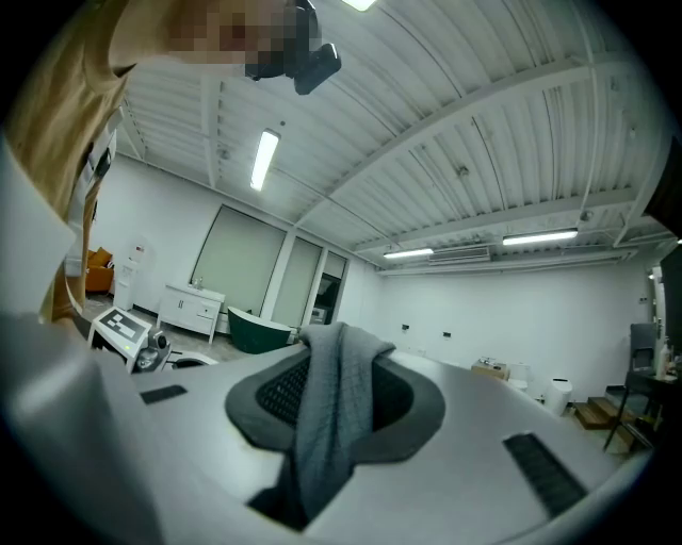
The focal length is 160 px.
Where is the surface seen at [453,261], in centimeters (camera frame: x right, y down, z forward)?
(240.4, -11.6, 299.7)

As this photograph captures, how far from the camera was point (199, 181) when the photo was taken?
2.283m

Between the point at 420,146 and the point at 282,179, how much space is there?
2.024m

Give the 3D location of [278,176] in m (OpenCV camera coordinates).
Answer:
(-0.973, -1.442, 2.268)

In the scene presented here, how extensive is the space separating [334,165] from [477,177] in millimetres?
1771

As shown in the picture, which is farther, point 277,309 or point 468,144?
point 277,309

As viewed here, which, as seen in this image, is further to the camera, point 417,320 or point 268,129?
point 417,320

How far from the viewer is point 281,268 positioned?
3.484 metres

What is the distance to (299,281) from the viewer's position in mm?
3821

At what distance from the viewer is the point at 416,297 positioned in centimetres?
403.9

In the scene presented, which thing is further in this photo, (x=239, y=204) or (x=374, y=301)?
(x=374, y=301)

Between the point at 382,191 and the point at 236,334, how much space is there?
3.322m

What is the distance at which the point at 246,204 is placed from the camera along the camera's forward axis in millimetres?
3110

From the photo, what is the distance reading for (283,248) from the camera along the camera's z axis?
11.629ft

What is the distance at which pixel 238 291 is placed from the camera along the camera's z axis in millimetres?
3010

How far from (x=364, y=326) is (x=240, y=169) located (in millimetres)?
4789

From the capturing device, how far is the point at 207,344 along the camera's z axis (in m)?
2.047

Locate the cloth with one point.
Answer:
(326, 414)
